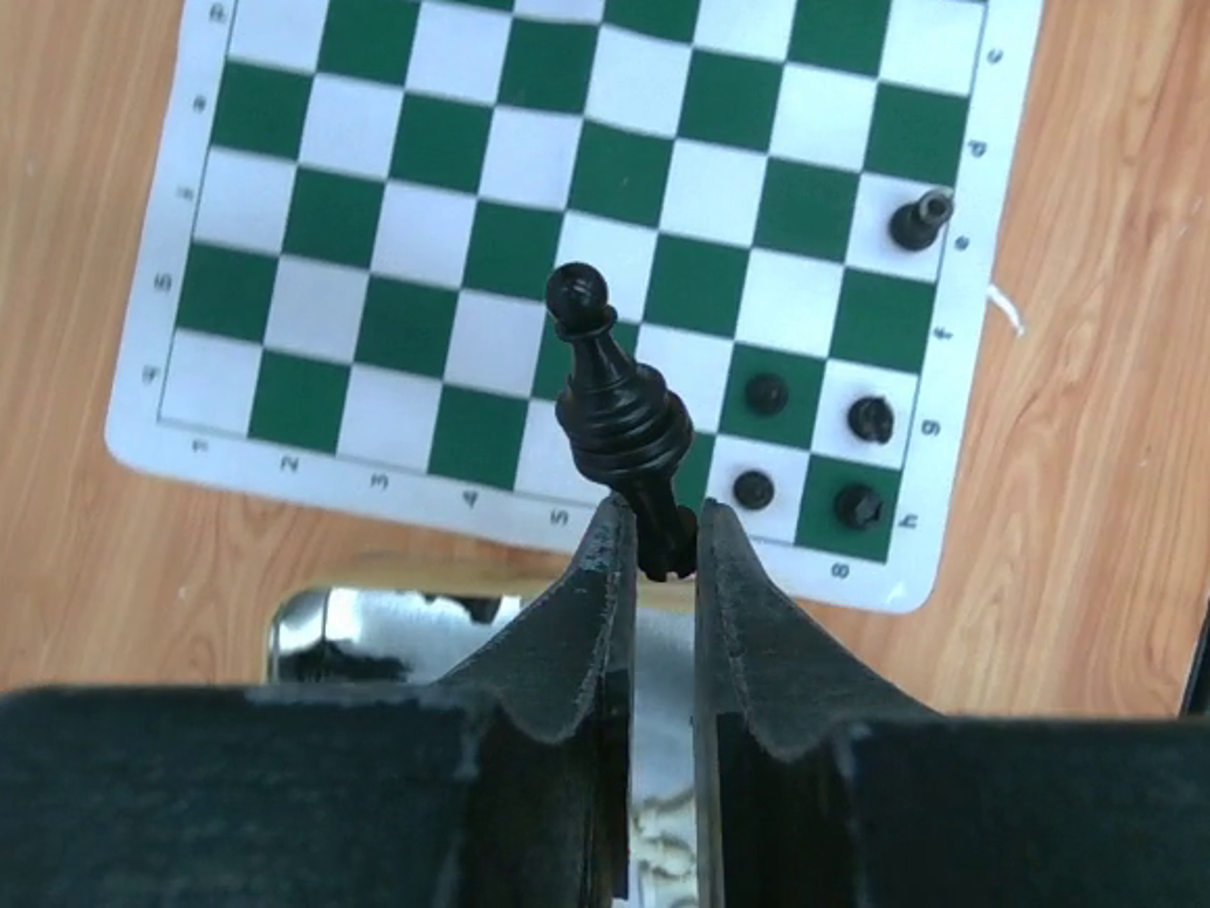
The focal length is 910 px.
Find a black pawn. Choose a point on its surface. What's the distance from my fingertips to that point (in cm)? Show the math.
Where the fingertips would meet: at (671, 522), depth ≈ 14.9 cm
Black pawn: at (622, 416), depth ≈ 12.4 cm
Ahead = object depth - fingertip depth = 12.4 - 14.9 = -2.5 cm
Right of the fingertips ≈ -0.6 cm
Down from the fingertips ≈ -1.7 cm
Straight-line distance = √(ahead² + right² + down²) = √((-2.5)² + (-0.6)² + (-1.7)²) = 3.1 cm
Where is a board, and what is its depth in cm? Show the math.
Position in the image: (505, 99)
Edge pixels: (167, 113), (992, 263)
Span in the image = √((992 - 167)² + (263 - 113)²) = 839 px
Physical span ≈ 33.4 cm
Distance = focal length · physical span / span in the image = 910 · 33.4 / 839 = 36.2 cm
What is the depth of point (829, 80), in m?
0.353
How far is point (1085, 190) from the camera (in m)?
0.352
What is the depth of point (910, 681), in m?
0.353
